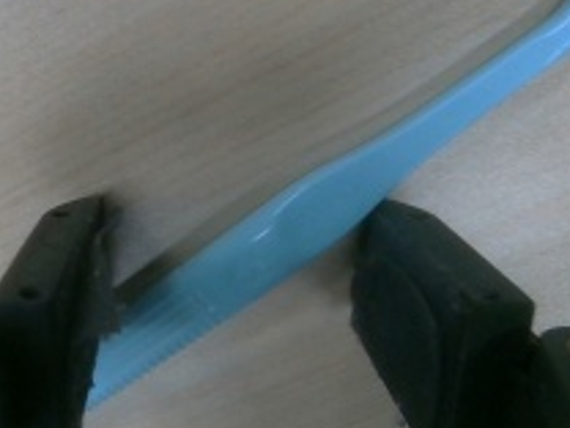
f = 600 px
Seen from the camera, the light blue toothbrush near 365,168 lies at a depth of 4.3in.
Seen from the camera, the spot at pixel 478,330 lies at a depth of 2.8in.
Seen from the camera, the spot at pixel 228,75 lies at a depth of 4.0in.
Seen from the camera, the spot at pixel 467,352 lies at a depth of 2.8in.
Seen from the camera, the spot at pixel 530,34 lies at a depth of 4.2in.
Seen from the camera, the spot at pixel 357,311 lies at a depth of 3.9in.
